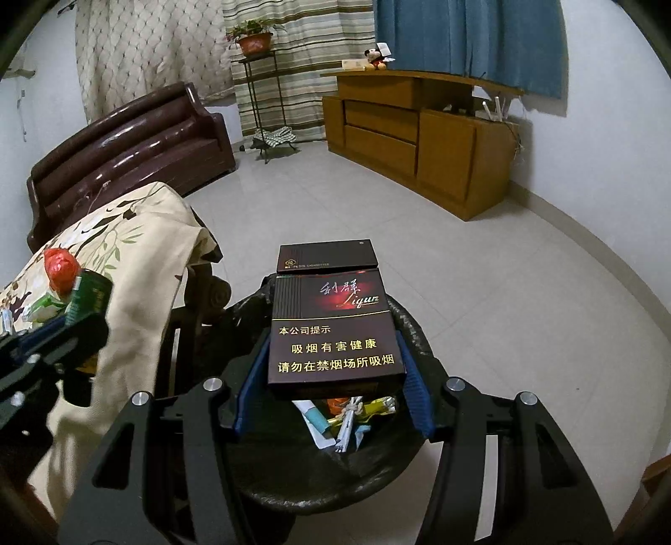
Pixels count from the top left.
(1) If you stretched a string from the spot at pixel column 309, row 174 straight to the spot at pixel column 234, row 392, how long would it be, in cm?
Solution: approx 173.9 centimetres
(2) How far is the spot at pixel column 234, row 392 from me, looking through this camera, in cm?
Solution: Roughly 7.2 centimetres.
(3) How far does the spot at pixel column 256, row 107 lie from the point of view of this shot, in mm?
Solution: Around 1851 millimetres.
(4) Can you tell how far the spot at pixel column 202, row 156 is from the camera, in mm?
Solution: It's about 1633 millimetres away.
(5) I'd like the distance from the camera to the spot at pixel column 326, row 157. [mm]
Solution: Maybe 1864 millimetres.
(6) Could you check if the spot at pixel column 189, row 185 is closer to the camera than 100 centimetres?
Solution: no
